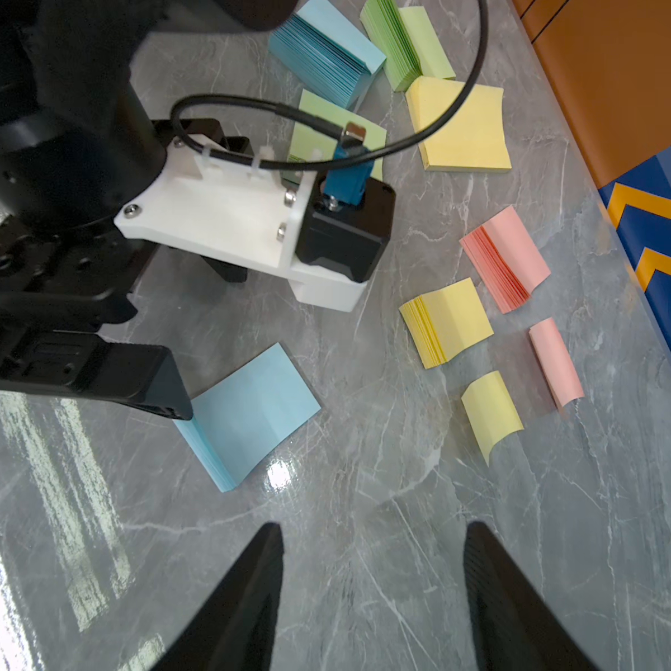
> is the thin pink paper page at (544, 334) left or right of the green page at (436, 66) in this picture? Answer in JSON.
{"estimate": "right"}
> Getting the blue page at (258, 406) to the green page at (436, 66) means moving it which way on screen, right or left? Answer in JSON.
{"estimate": "right"}
> In this image, which way should the gripper move vertically to get closer to the green page at (436, 66)? Answer up or down. Answer in JSON.
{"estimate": "up"}
> Is the blue page at (258, 406) down or up from the green page at (436, 66), going by the image? Answer in JSON.
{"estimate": "down"}
> Depth relative to the camera, the green page at (436, 66) vs the blue page at (258, 406): closer or farther? Answer in JSON.
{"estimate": "farther"}
> Which way, closer to the camera or farther from it, must the blue page at (258, 406) be carried to arrive at the thin pink paper page at (544, 334)? Answer in JSON.
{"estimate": "farther"}
> Which vertical direction in the frame gets the green page at (436, 66) over to the thin pink paper page at (544, 334)? Answer in JSON.
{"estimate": "down"}
